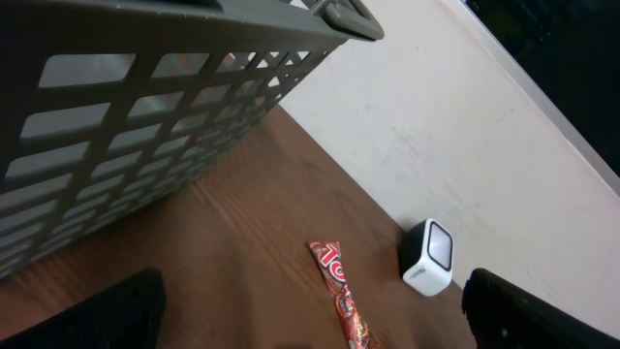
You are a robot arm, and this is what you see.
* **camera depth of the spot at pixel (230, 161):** 46.5 centimetres
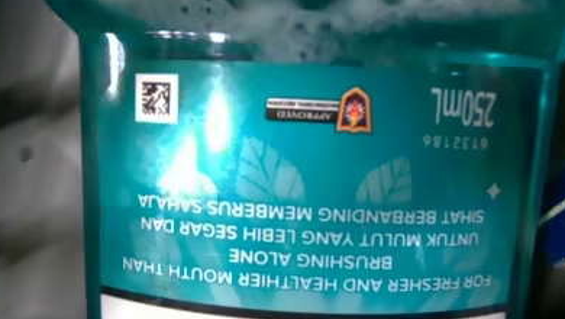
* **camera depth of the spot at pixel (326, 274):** 5.9 centimetres
